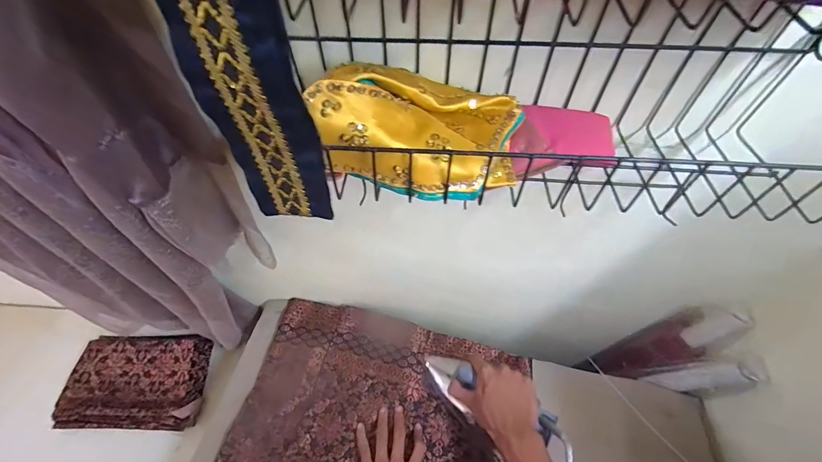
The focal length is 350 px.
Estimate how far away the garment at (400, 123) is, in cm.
26.0
